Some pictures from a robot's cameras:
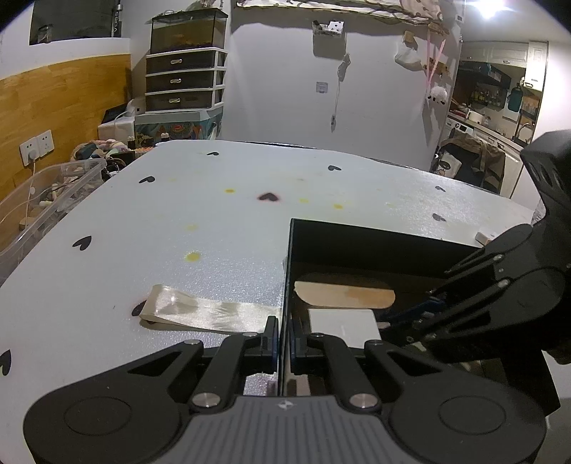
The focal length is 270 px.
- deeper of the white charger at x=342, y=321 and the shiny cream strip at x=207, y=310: The shiny cream strip
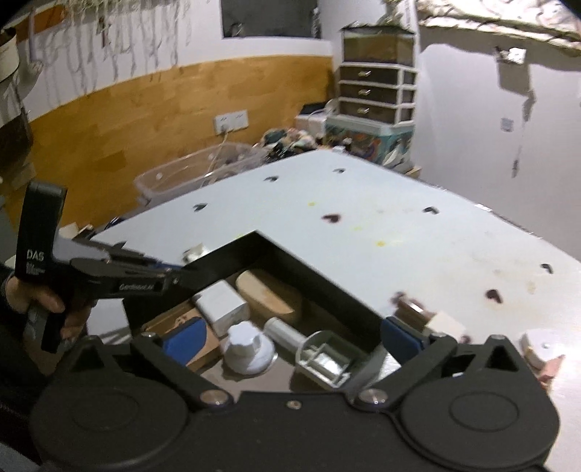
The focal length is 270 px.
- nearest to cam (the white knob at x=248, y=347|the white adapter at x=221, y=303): The white knob
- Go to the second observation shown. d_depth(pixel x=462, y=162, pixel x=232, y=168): 327 millimetres
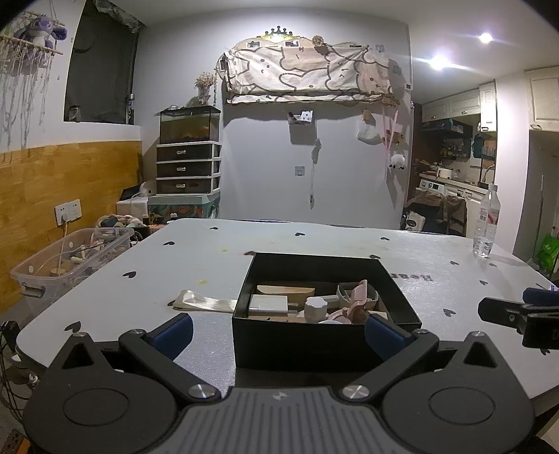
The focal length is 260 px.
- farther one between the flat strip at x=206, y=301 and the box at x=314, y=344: The flat strip
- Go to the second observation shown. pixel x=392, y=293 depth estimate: 316 millimetres
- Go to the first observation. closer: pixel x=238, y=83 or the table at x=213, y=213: The table at x=213, y=213
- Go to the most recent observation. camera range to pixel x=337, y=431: 43 millimetres
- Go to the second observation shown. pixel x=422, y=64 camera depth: 1002 millimetres
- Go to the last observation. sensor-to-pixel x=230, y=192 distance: 1543 millimetres
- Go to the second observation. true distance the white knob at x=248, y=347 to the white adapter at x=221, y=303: 69 millimetres
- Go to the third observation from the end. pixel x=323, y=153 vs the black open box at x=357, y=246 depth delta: 363 millimetres
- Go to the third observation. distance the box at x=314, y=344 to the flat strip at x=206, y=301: 204 millimetres
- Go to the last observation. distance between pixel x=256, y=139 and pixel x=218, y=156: 240 millimetres
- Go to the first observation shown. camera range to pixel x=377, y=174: 523 millimetres
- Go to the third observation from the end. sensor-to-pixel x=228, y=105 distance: 1154 millimetres
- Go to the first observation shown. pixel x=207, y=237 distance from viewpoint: 297 millimetres
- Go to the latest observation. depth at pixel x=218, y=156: 1413 millimetres
